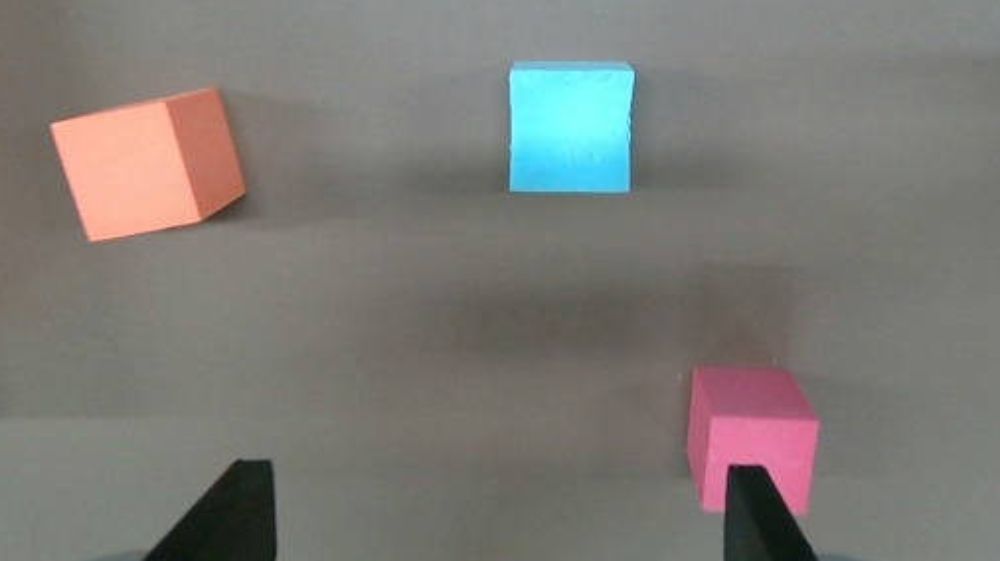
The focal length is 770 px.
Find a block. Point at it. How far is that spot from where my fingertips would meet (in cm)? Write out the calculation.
Where the fingertips would meet: at (503, 481), depth ≈ 16.4 cm
Block: at (153, 164), depth ≈ 37.3 cm
Forward = object depth - fingertip depth = 37.3 - 16.4 = 20.9 cm
Right of the fingertips ≈ -18.5 cm
Down from the fingertips ≈ -7.6 cm
Total distance = √(forward² + right² + down²) = √(20.9² + (-18.5)² + (-7.6)²) = 28.9 cm
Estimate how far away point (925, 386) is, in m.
0.465
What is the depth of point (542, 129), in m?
0.367
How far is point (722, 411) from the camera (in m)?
0.413
